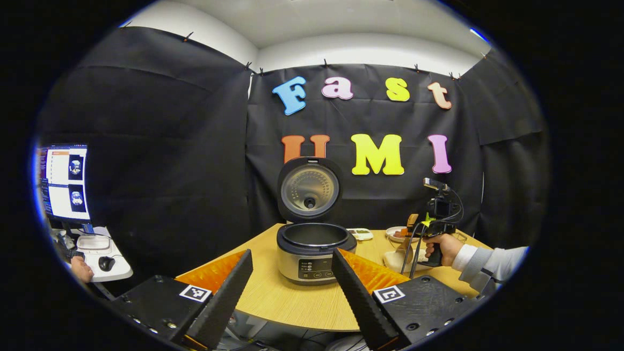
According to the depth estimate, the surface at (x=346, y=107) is 106 centimeters from the camera.
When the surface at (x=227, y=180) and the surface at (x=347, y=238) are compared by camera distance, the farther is the surface at (x=227, y=180).
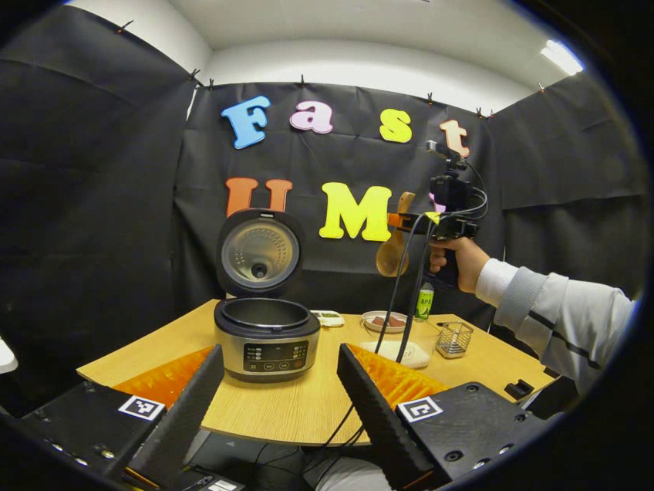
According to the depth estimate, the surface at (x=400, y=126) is 114 centimeters from the camera.
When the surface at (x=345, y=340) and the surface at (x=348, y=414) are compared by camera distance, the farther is the surface at (x=345, y=340).
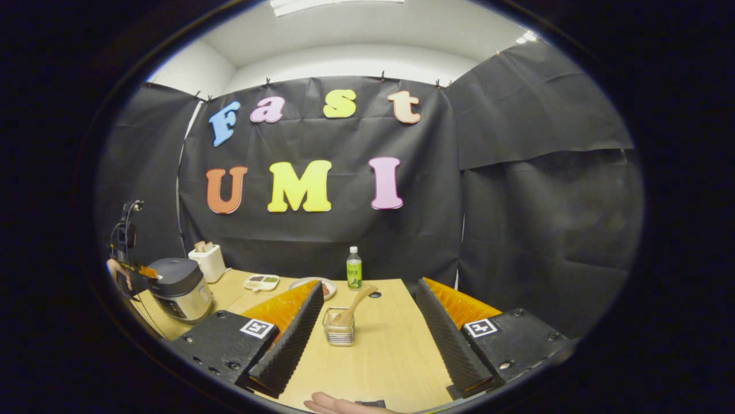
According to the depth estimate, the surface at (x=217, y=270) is 62 centimeters from the camera.
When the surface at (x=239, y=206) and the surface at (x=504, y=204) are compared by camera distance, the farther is the surface at (x=239, y=206).
